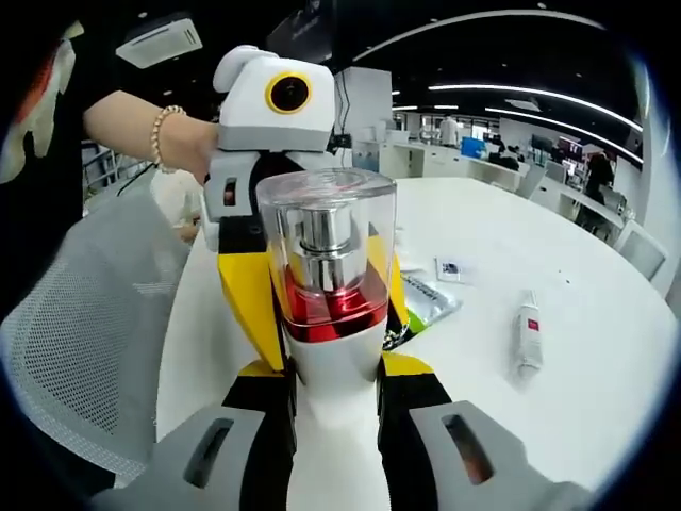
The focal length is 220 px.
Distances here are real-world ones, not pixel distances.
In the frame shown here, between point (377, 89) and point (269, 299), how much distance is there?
5321 millimetres

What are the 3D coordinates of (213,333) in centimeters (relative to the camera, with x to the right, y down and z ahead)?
(-14.0, 8.7, 21.5)

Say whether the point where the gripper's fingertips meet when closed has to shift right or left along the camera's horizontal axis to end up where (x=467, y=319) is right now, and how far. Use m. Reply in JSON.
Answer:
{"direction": "right", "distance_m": 0.137}

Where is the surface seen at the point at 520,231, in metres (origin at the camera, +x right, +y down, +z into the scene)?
(0.457, -0.061, 0.422)

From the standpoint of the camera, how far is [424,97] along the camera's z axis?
175.07 inches

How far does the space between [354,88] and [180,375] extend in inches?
202.88

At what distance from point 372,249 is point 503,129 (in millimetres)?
6150

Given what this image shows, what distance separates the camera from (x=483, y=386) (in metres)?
0.145

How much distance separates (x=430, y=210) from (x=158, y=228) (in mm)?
617

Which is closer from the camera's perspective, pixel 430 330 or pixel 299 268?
pixel 299 268

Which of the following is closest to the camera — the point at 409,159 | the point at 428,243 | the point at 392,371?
the point at 392,371

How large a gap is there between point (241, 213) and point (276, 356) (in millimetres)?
70

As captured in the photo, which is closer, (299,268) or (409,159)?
(299,268)

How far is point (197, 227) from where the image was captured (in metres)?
0.504

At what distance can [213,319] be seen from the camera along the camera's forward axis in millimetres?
234

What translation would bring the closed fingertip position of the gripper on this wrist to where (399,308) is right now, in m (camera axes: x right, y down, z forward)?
(0.017, -0.032, -0.029)

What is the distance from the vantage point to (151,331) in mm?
215

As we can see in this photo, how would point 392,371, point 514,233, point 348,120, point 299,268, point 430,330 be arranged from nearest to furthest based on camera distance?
1. point 299,268
2. point 392,371
3. point 430,330
4. point 514,233
5. point 348,120

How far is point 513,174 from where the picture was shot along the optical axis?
177.8 cm

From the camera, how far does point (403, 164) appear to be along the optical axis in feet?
11.910

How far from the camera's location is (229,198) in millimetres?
108

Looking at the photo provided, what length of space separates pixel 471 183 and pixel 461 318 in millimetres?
894

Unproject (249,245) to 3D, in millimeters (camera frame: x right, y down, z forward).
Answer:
(-38, -5, 91)

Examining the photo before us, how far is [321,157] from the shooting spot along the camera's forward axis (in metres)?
0.150

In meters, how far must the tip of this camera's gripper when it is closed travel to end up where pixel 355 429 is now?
0.076

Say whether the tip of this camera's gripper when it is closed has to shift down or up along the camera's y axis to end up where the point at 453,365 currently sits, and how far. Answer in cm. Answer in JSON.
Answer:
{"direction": "down", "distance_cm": 4.7}
